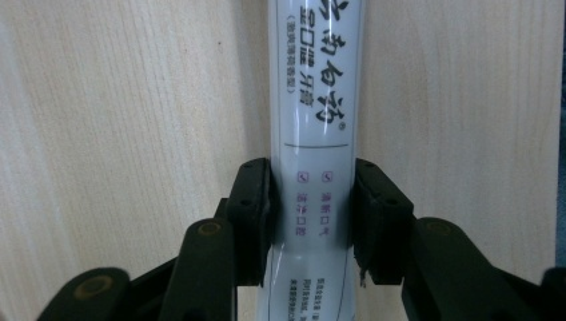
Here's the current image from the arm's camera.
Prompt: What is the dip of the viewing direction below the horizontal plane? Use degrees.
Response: 79

